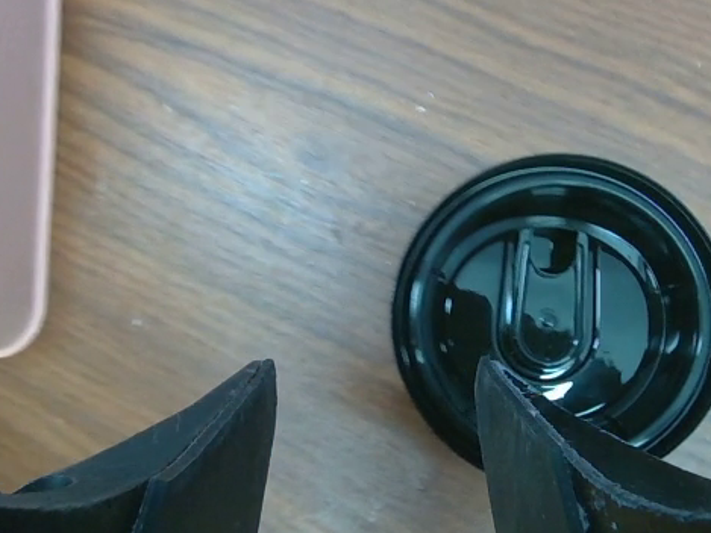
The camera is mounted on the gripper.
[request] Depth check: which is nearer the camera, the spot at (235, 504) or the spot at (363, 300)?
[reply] spot at (235, 504)
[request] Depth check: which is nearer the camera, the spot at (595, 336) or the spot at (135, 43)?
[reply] spot at (595, 336)
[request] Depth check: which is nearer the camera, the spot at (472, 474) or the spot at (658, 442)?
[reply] spot at (658, 442)
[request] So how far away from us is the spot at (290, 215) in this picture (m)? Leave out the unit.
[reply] 0.206
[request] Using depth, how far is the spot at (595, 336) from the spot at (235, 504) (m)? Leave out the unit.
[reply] 0.113
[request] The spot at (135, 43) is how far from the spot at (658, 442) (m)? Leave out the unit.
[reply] 0.215
